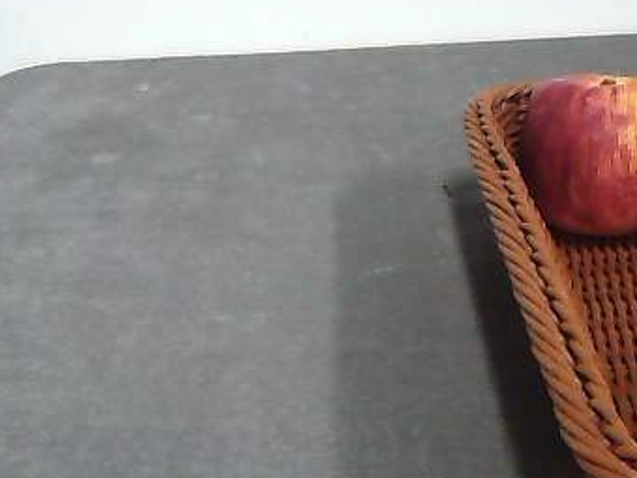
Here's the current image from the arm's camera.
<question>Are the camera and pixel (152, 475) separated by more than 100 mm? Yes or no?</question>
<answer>Yes</answer>
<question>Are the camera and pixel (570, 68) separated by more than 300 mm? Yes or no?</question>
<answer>Yes</answer>
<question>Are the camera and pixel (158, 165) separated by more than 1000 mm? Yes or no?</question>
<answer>No</answer>
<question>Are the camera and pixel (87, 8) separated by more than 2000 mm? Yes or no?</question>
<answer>No</answer>
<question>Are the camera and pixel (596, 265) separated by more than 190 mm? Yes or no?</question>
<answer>Yes</answer>
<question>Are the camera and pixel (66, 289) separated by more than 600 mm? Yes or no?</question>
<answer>No</answer>
